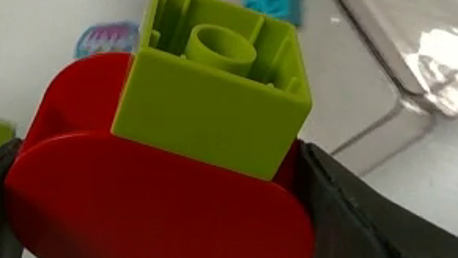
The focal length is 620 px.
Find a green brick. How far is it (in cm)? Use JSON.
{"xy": [216, 88], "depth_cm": 10.5}
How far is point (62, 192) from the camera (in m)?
0.119
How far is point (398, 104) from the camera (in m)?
0.339
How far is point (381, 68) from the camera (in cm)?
35.0
